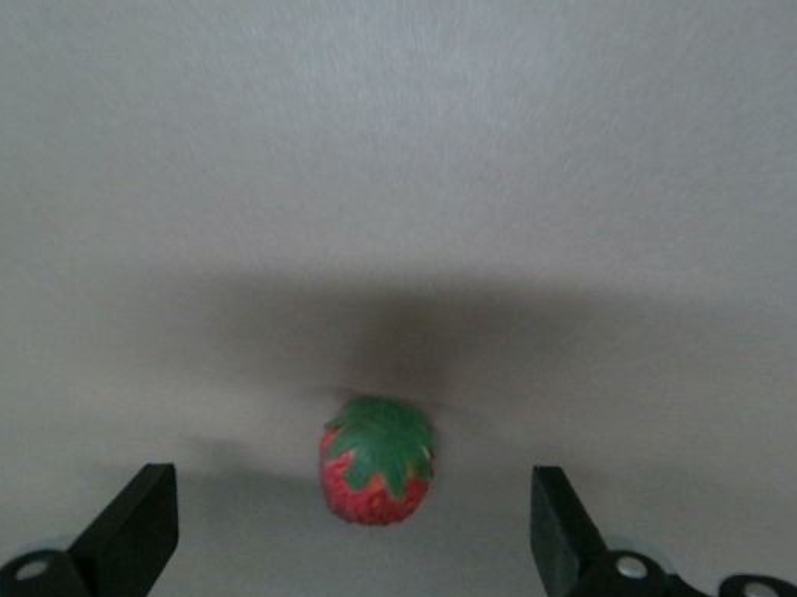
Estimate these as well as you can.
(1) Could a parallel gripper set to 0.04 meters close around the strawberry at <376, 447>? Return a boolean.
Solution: True
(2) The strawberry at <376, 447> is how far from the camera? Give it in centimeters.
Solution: 15.1
